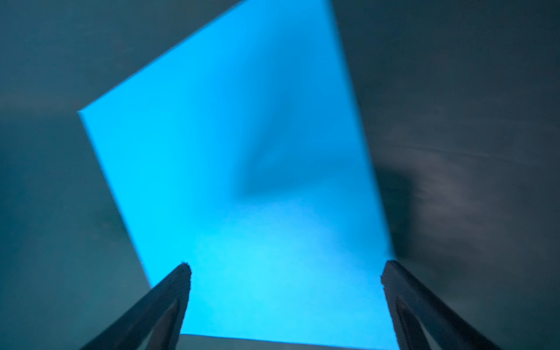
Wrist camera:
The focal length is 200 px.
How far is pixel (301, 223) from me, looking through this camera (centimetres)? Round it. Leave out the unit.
12
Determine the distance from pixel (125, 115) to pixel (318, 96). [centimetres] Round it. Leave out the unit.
14
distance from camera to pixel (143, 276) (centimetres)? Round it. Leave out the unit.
17
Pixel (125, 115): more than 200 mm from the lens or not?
no
